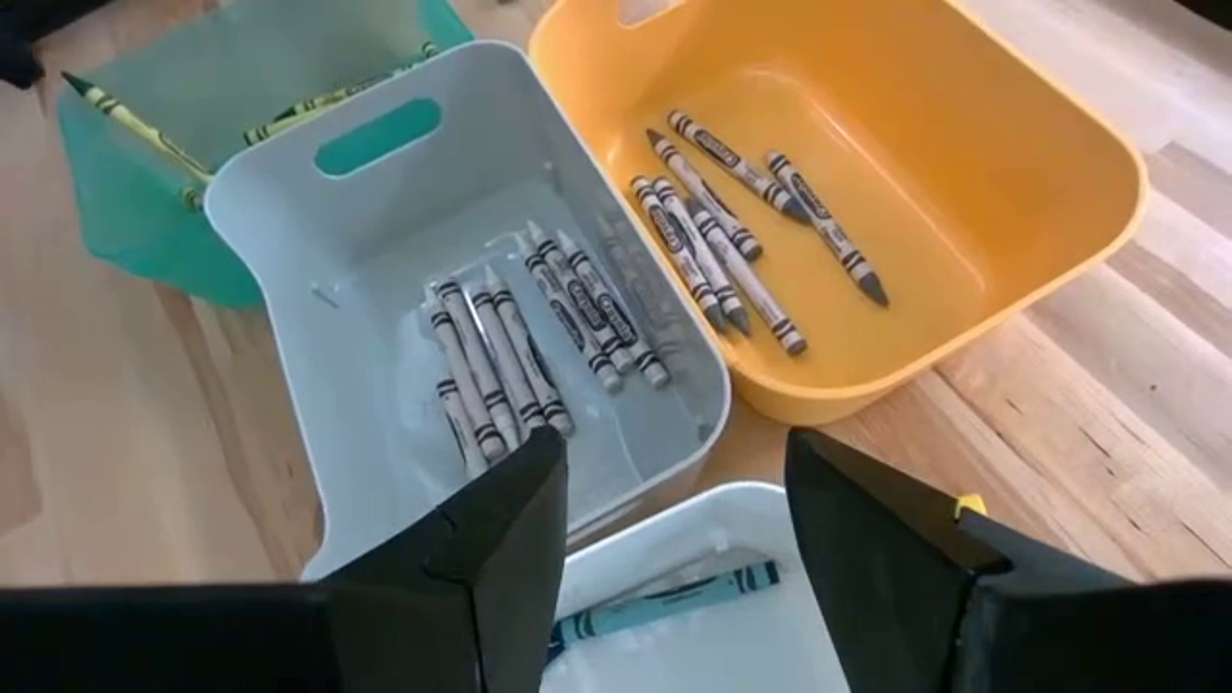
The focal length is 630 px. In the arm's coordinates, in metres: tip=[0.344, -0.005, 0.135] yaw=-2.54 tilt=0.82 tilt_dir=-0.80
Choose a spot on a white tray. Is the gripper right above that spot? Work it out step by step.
White tray: pixel (665, 549)
Where the gripper would land: (719, 537)
Offset right in the picture ≈ -0.017 m
Offset up in the picture ≈ -0.003 m
Picture right, in the arm's axes = (cos(yaw), sin(yaw)) = (cos(-2.54), sin(-2.54)) = (-0.824, -0.566)
Picture up, in the arm's axes = (-sin(yaw), cos(yaw)) = (0.566, -0.824)
Move = offset right × picture right + offset up × picture up = -0.017 × (-0.824, -0.566) + (-0.003) × (0.566, -0.824) = (0.012, 0.012) m
Goal = tip + move = (0.344, -0.005) + (0.012, 0.012) = (0.356, 0.007) m
Distance to move = √(0.012² + 0.012²) = 0.017 m
Lined up (within 0.02 m)? 0.017 < 0.02, so yes
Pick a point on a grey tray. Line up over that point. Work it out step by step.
Grey tray: pixel (272, 231)
Where the gripper would land: (719, 537)
Offset right in the picture ≈ -0.177 m
Offset up in the picture ≈ 0.125 m
Picture right, in the arm's axes = (cos(yaw), sin(yaw)) = (cos(-2.54), sin(-2.54)) = (-0.824, -0.566)
Picture up, in the arm's axes = (-sin(yaw), cos(yaw)) = (0.566, -0.824)
Move = offset right × picture right + offset up × picture up = -0.177 × (-0.824, -0.566) + 0.125 × (0.566, -0.824) = (0.217, -0.003) m
Goal = tip + move = (0.344, -0.005) + (0.217, -0.003) = (0.561, -0.008) m
Distance to move = √(0.217² + (-0.003)²) = 0.217 m
Lined up already (within 0.02 m)? 0.217 ≥ 0.02, so no
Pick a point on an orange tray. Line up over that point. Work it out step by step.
Orange tray: pixel (1078, 214)
Where the gripper would land: (719, 537)
Offset right in the picture ≈ 0.128 m
Offset up in the picture ≈ 0.099 m
Picture right, in the arm's axes = (cos(yaw), sin(yaw)) = (cos(-2.54), sin(-2.54)) = (-0.824, -0.566)
Picture up, in the arm's axes = (-sin(yaw), cos(yaw)) = (0.566, -0.824)
Move = offset right × picture right + offset up × picture up = 0.128 × (-0.824, -0.566) + 0.099 × (0.566, -0.824) = (-0.049, -0.154) m
Goal = tip + move = (0.344, -0.005) + (-0.049, -0.154) = (0.295, -0.159) m
Distance to move = √((-0.049)² + (-0.154)²) = 0.162 m
Lined up already (within 0.02 m)? 0.162 ≥ 0.02, so no
